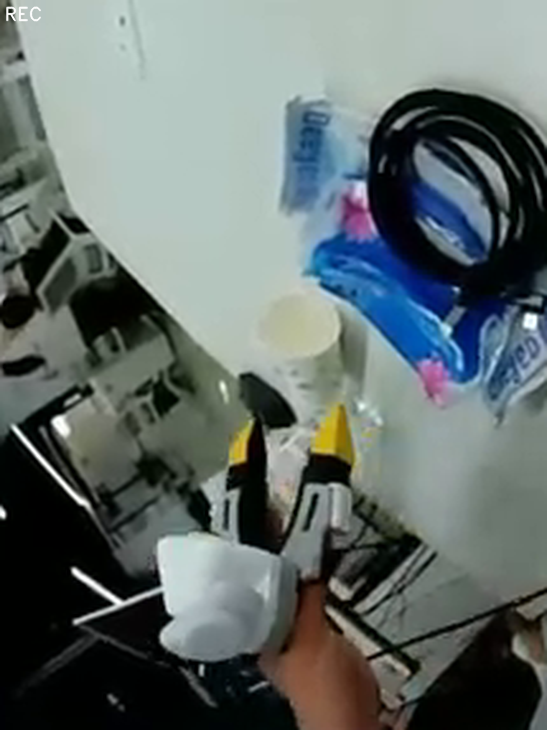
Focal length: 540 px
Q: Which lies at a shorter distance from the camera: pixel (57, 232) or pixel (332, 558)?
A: Of pixel (57, 232) and pixel (332, 558), the shallower in depth is pixel (332, 558).
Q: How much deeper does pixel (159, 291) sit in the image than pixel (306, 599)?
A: The depth of pixel (159, 291) exceeds that of pixel (306, 599) by 0.57 metres.
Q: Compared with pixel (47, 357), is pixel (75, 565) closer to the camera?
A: No.
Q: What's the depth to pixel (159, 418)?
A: Seen from the camera, pixel (159, 418) lies at a depth of 4.66 metres.
